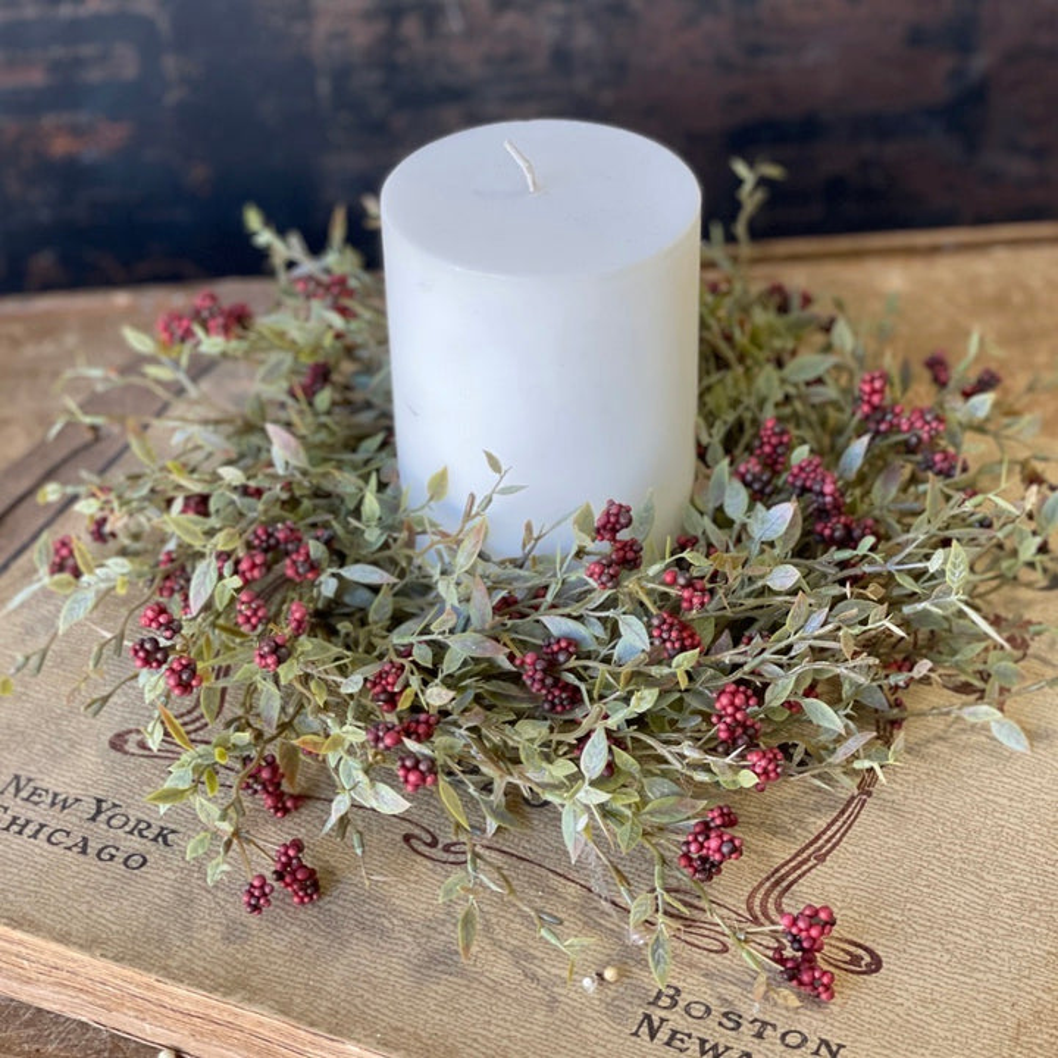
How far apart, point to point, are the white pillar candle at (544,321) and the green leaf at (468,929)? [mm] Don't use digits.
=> One hundred thirty-six millimetres
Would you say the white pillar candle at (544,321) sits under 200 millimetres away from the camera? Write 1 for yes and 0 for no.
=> 0
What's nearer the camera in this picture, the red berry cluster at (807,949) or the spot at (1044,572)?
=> The red berry cluster at (807,949)
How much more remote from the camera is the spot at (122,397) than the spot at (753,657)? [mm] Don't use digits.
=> One hundred sixty-six millimetres
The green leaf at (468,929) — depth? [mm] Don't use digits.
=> Four hundred seventy-two millimetres
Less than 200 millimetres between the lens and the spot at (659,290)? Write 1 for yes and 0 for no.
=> 0
